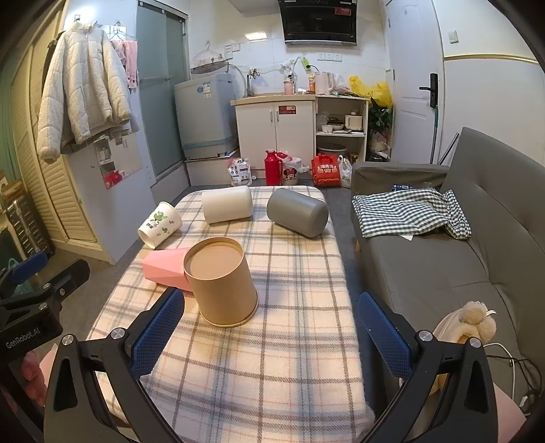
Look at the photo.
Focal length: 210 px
**Depth relative to the camera, the checked cloth at column 412, row 213 vs the grey cup at column 297, row 212: closer or farther?**
Farther.

**Judging by the photo, is the checked cloth at column 412, row 213 more to the left or more to the right than the grey cup at column 297, row 212?**
Right.

**compared to the cream cup at column 228, row 204, is the checked cloth at column 412, row 213 farther from or closer to the camera?**
Farther.

**Given that the checked cloth at column 412, row 213 won't move, must the tan paper cup at column 221, row 283 go left or right to reach it?**
Right.

**Keeping the camera still, which direction would the pink faceted cup at column 165, row 268 have to move to be centred left-to-right in the image? Answer left or right.**
Right.

**How must the cream cup at column 228, row 204 translate in the camera frame (left/right, up/down, forward/back) to arrive where the pink faceted cup at column 165, row 268 is?**
64 mm to the left / 106 mm down / 150 mm back.

**The tan paper cup at column 221, row 283 won't move. To reach it, does the grey cup at column 297, row 212 go up or down in the image?**
Down.

